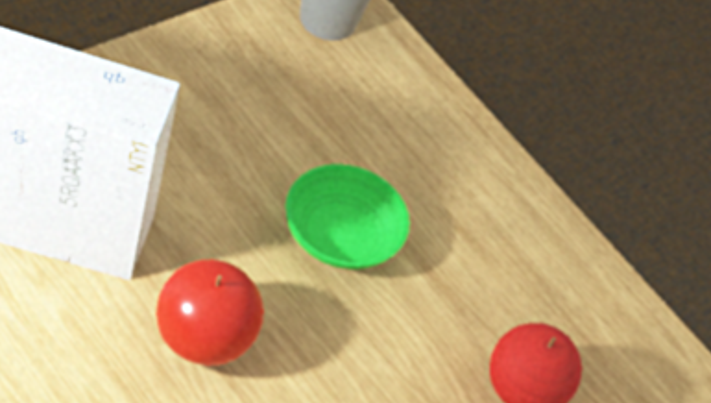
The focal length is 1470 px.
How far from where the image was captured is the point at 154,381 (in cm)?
106.9

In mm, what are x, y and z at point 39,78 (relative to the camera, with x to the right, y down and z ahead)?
(-212, -83, 1008)

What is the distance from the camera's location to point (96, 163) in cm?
101.9

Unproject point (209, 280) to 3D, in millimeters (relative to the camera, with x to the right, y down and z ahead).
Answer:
(-102, 55, 1046)

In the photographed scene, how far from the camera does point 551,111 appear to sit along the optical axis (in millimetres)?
2220

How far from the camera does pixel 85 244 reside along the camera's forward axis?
1093mm

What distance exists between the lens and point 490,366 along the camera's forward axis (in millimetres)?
1105

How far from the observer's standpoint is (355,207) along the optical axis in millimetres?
1201

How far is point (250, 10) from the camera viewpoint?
4.320 ft

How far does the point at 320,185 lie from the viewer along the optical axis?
1194mm

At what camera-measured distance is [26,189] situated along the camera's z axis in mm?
1056
